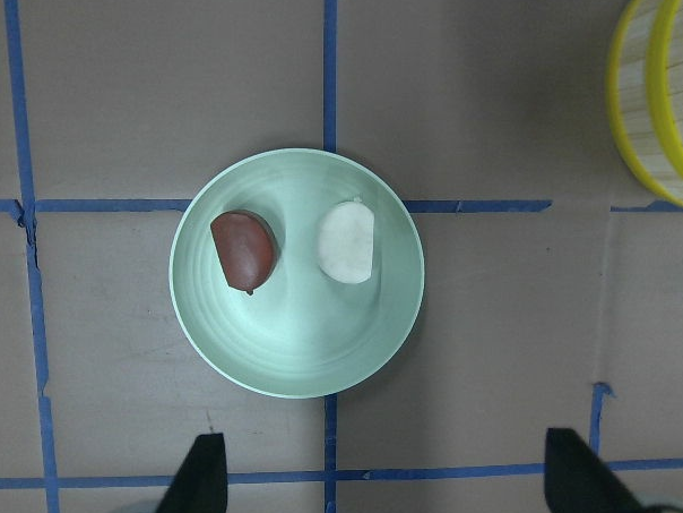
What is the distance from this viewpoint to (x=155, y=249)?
0.430 metres

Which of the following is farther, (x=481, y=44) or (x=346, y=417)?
(x=346, y=417)

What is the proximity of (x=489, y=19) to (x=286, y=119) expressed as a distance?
0.587 ft

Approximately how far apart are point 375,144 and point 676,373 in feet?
1.123

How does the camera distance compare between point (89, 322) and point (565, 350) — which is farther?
point (565, 350)

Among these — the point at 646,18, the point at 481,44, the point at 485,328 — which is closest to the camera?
the point at 646,18

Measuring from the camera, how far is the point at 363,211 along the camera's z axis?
0.407 metres

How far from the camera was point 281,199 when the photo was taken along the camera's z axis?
1.396 feet

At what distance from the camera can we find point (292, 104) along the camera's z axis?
0.418 meters

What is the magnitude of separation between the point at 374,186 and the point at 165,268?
0.184 m

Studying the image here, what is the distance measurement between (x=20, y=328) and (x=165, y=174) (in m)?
0.176

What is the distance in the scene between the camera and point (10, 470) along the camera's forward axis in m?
0.450

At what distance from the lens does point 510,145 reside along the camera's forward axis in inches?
17.05

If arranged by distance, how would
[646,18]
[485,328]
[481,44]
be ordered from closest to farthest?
[646,18]
[481,44]
[485,328]

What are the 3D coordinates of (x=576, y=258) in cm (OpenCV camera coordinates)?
(20.2, 0.2, 45.1)

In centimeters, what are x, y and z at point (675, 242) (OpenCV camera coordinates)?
(29.0, -1.2, 45.5)

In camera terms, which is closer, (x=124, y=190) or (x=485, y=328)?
(x=124, y=190)

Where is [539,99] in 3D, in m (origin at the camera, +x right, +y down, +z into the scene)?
(0.162, -0.128, 0.428)

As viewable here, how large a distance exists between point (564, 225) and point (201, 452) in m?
0.393

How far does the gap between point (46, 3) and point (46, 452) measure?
36.5 centimetres

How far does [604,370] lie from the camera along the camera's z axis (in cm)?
46.9

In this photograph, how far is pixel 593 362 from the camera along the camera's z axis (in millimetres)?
467

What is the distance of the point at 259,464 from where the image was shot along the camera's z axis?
46.4cm
